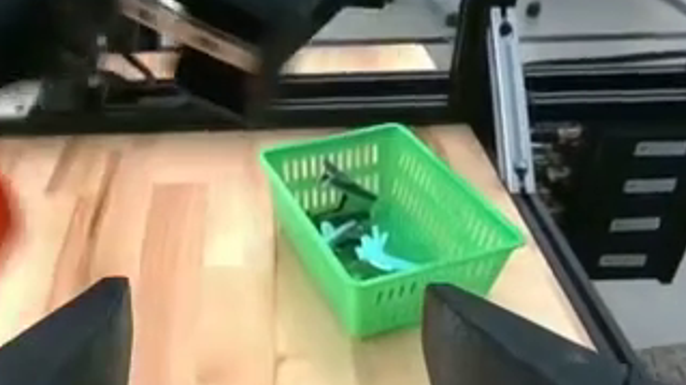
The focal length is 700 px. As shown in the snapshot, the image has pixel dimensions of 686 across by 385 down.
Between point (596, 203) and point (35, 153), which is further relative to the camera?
point (596, 203)

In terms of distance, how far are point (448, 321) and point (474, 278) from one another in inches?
14.54

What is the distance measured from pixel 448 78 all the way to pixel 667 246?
12.58 inches

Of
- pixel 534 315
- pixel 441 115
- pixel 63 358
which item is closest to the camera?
pixel 63 358

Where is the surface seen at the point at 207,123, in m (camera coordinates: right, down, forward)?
(-0.130, -0.066, 0.656)

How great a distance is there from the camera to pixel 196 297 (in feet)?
1.54

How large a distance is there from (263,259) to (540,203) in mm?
241

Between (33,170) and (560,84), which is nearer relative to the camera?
(33,170)

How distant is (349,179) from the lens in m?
0.55

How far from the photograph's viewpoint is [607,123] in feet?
2.47

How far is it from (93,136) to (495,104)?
14.39 inches

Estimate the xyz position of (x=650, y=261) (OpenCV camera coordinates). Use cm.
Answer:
(33.5, 7.6, 84.6)

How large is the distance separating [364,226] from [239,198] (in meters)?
0.10

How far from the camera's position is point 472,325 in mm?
93

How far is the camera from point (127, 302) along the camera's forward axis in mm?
105

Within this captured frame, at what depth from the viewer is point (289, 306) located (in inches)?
18.51

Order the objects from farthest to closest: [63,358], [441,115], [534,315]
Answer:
1. [441,115]
2. [534,315]
3. [63,358]

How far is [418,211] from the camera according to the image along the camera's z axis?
1.785 feet

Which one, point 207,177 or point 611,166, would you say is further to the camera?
point 611,166

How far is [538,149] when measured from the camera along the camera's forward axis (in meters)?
0.76

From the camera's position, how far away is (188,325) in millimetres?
445

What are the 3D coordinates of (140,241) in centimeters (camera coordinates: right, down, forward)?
(-15.4, 3.8, 51.3)

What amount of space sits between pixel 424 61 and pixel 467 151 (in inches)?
7.85
